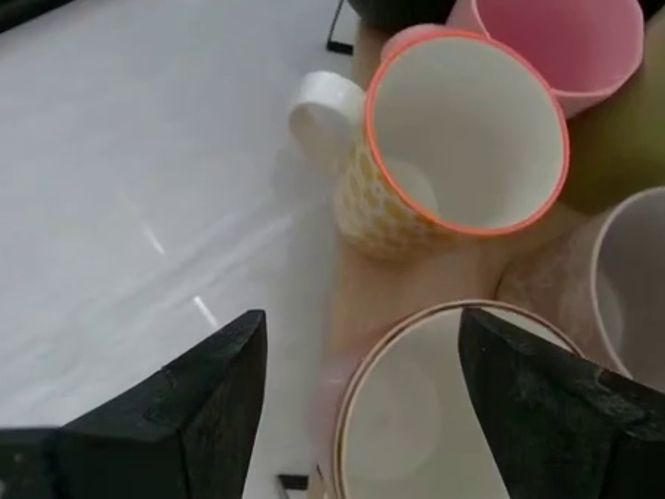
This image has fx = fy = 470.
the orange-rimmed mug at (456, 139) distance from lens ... 23.2 centimeters
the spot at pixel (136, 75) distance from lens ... 42.5 centimeters
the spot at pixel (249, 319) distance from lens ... 9.8 centimeters
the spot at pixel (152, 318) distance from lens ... 38.3 centimeters
